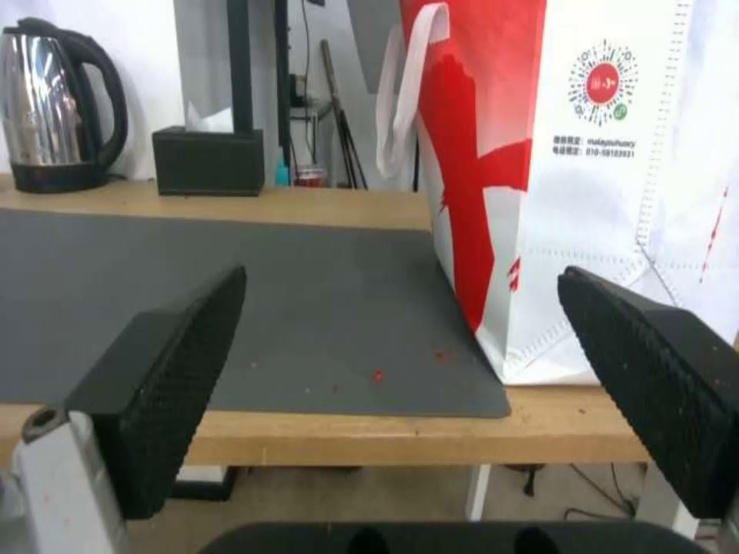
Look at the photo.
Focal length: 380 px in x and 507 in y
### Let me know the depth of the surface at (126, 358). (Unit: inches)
3.0 in.

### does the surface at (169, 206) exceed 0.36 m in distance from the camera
Yep.

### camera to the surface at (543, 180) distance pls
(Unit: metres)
0.287 m.

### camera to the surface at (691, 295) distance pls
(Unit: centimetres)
30.0 cm.

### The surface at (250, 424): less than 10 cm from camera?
Nope.

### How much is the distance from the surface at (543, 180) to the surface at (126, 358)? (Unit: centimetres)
28.5 cm.

